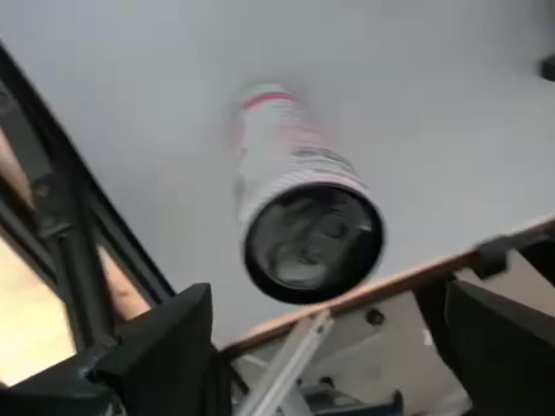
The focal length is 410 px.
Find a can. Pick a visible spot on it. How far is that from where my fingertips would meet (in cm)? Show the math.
Where the fingertips would meet: pixel (320, 303), depth ≈ 11.0 cm
Can: pixel (311, 226), depth ≈ 15.0 cm
Ahead = object depth - fingertip depth = 15.0 - 11.0 = 4.0 cm
Right of the fingertips ≈ 0.0 cm
Down from the fingertips ≈ -2.1 cm
Straight-line distance = √(ahead² + right² + down²) = √(4.0² + 0.0² + (-2.1)²) = 4.5 cm
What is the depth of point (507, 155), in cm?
32.0
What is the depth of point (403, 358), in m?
1.711
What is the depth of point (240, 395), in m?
0.352
